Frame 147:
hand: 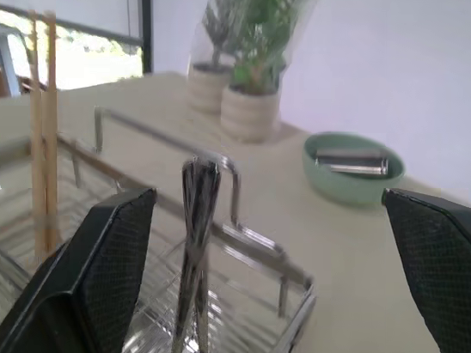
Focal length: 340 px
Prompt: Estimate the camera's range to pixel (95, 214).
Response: 73mm.

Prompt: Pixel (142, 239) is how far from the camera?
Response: 88mm.

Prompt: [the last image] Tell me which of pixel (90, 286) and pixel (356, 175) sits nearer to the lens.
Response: Pixel (90, 286).

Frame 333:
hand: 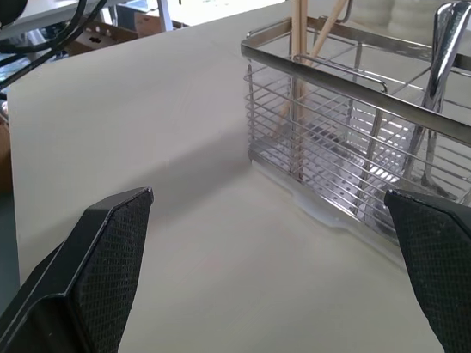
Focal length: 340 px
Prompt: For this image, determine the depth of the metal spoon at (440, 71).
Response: 230mm.

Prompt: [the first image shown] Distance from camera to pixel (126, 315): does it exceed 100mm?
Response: No.

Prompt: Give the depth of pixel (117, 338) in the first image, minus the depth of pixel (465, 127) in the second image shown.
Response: -115mm.

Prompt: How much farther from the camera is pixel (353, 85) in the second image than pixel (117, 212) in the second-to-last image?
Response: 150mm.

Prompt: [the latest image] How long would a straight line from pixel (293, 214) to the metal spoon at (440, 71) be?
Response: 162mm.

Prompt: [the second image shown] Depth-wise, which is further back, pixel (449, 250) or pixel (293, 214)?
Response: Pixel (293, 214).

